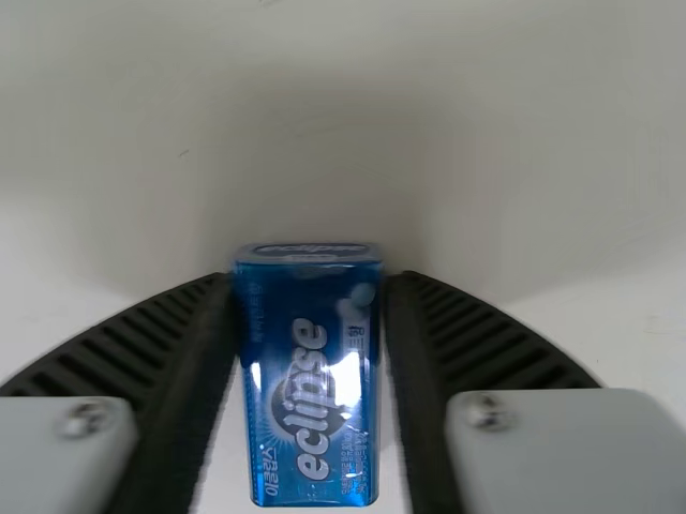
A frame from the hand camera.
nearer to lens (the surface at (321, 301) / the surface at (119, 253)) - the surface at (321, 301)
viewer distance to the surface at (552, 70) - 11.6 centimeters
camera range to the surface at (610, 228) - 12.7 centimeters
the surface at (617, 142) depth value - 12.1 centimeters
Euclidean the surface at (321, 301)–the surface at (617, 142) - 9.7 centimeters
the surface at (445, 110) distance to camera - 11.8 centimeters
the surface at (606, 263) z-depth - 12.9 centimeters
